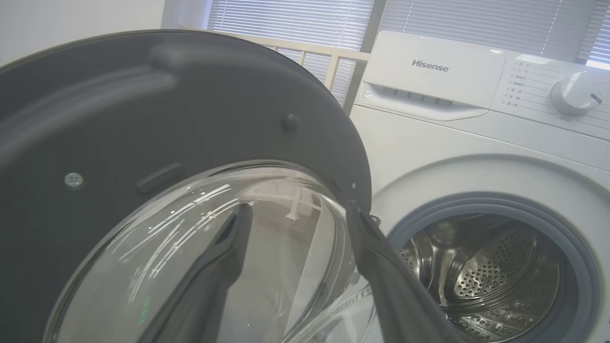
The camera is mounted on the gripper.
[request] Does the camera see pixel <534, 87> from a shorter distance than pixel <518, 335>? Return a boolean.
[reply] True
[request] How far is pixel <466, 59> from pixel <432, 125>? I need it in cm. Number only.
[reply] 10.6
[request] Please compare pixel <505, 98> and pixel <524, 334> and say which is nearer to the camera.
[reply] pixel <505, 98>
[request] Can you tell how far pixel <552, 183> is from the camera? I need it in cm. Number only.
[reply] 32.7
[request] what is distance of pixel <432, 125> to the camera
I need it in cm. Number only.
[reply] 36.4
